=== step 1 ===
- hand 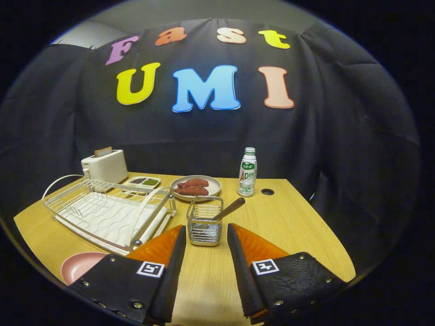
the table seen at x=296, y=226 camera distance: 0.344m
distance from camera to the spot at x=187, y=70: 0.627m
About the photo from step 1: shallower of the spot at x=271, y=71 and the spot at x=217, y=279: the spot at x=217, y=279
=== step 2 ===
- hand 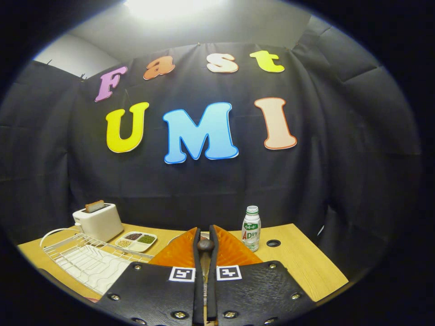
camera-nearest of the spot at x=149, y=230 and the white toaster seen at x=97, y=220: the white toaster seen at x=97, y=220
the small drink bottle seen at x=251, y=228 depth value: 0.400m
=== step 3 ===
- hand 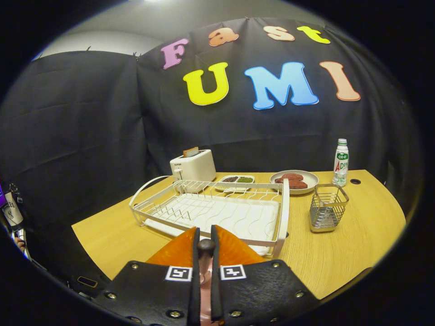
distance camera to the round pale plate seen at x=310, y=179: 0.548m
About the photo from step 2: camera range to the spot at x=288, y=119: 0.632m
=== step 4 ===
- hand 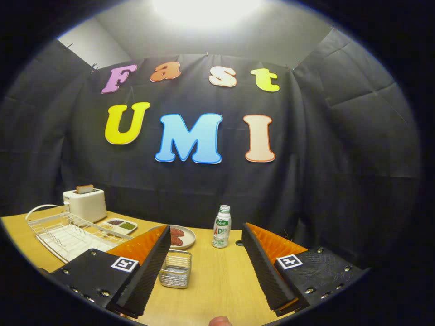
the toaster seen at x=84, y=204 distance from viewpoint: 0.411m
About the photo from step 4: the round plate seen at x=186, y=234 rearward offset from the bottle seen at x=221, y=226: 0.078m
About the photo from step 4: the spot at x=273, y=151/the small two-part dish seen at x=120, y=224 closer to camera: the small two-part dish seen at x=120, y=224
